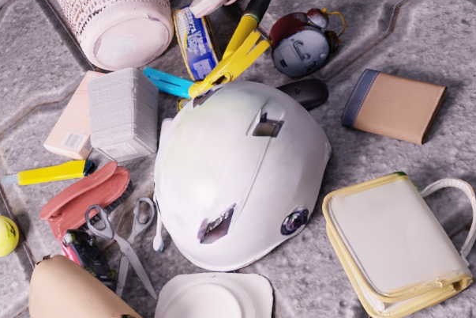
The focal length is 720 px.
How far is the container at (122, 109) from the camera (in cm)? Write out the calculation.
Edges: (124, 69), (124, 162)
Real span parallel to the image plane ≈ 14.3 cm
Span in the image = 162 - 69 = 93 px
Distance = focal length * real span / span in the image = 720 * 14.3 / 93 = 110.7 cm
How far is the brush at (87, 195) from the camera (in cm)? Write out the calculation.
Edges: (49, 226), (127, 168)
Real span parallel to the image plane ≈ 14.4 cm
Span in the image = sqrt((127 - 49)^2 + (226 - 168)^2) = 97 px
Distance = focal length * real span / span in the image = 720 * 14.4 / 97 = 106.9 cm
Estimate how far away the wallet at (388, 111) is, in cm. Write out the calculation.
Edges: (350, 96), (434, 116)
Real span parallel to the image plane ≈ 11.4 cm
Span in the image = sqrt((434 - 350)^2 + (116 - 96)^2) = 86 px
Distance = focal length * real span / span in the image = 720 * 11.4 / 86 = 95.4 cm
